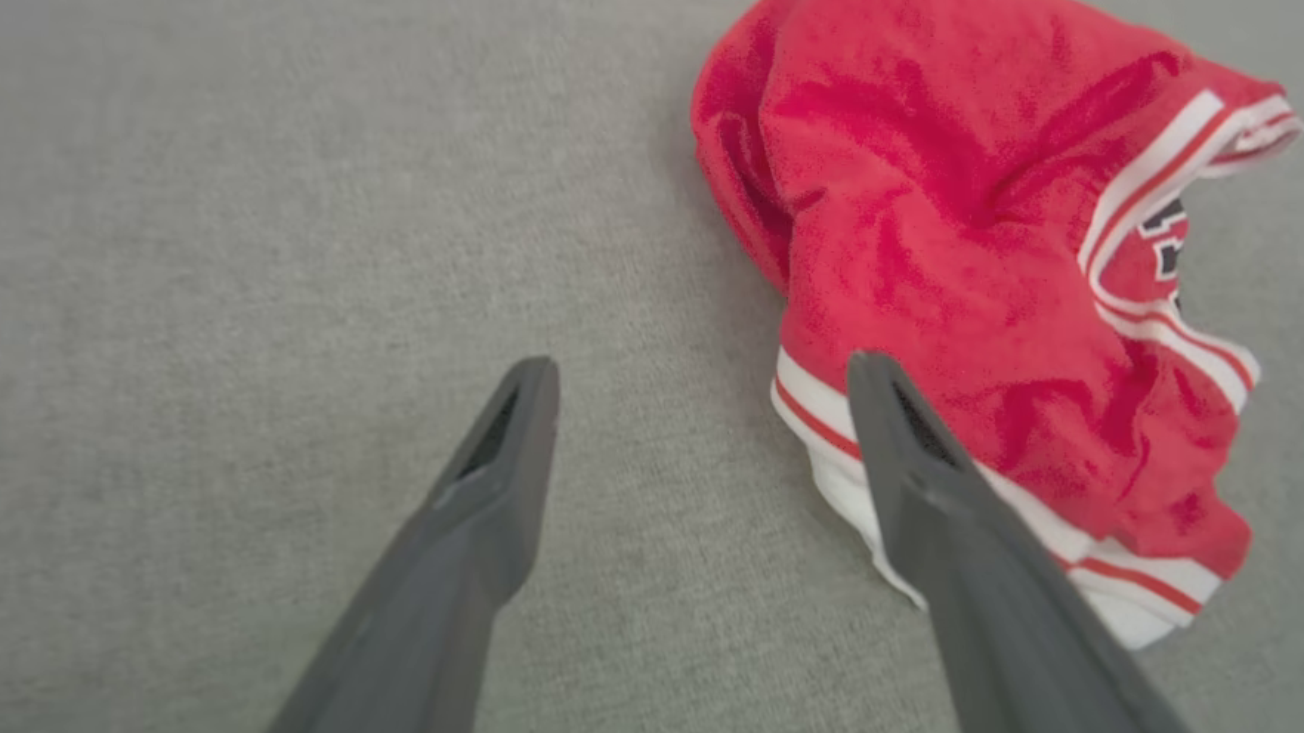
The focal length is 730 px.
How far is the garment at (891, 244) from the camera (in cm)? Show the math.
Real span ≈ 16.9 cm
Edges: (697, 156), (1242, 405)
Apparent span = √((1242 − 697)² + (405 − 156)²) = 599 px
Depth = focal length × real span / apparent span = 730 × 16.9 / 599 = 20.6 cm
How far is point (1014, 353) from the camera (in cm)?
17.7
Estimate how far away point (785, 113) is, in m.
0.216
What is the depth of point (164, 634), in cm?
16.0
